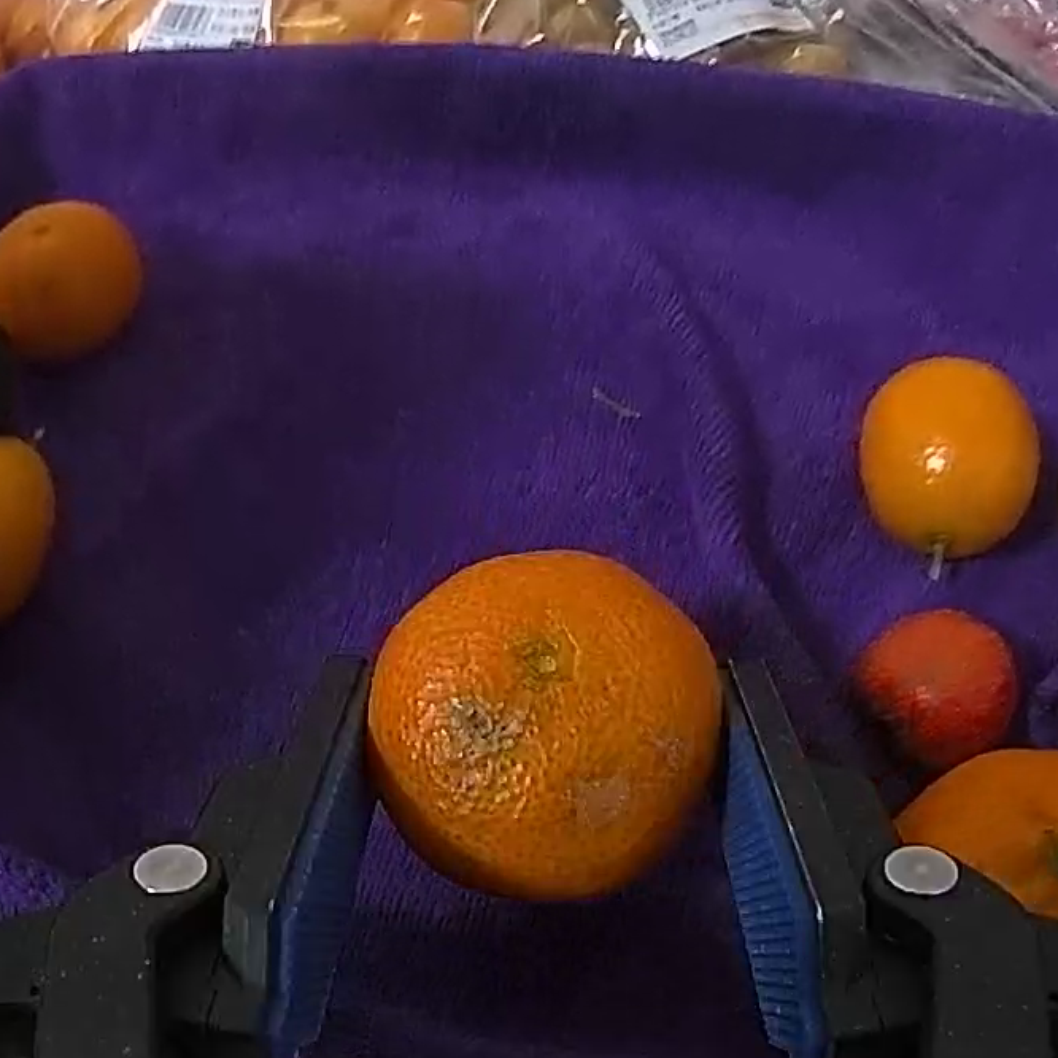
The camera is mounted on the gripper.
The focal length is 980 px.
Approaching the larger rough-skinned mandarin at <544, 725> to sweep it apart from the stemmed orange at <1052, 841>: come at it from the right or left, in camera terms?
right
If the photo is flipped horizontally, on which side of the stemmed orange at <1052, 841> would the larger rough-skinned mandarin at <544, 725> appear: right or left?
right
